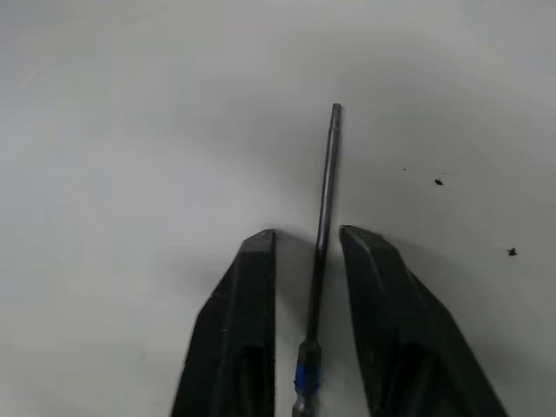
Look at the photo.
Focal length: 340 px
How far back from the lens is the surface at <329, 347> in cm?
10.1 cm
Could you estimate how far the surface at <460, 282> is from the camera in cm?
10.1 cm
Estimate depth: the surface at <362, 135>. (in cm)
10.5 cm
